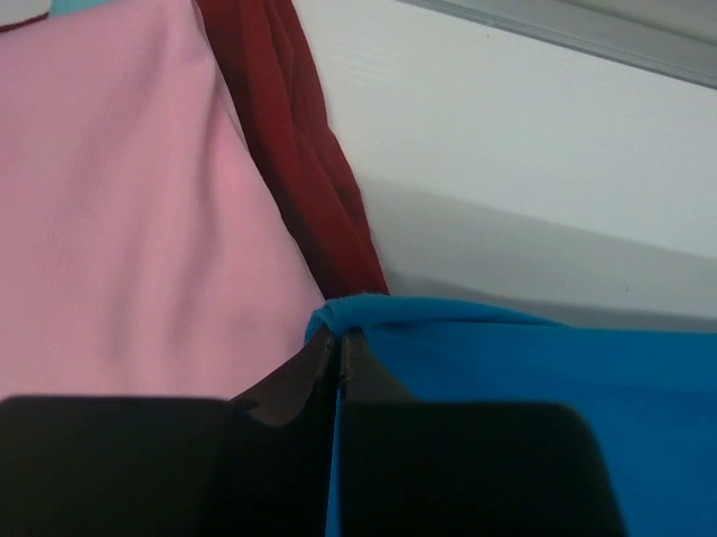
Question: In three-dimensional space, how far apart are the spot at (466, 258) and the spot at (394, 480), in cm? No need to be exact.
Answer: About 24 cm, straight-line.

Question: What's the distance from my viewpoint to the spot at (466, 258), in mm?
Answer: 264 mm, roughly.

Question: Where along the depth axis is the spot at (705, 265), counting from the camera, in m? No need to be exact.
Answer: The depth is 0.28 m.

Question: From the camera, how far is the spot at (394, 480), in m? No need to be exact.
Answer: Close to 0.03 m.

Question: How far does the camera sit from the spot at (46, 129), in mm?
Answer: It's roughly 162 mm from the lens.

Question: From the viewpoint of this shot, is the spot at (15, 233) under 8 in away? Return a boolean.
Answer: true

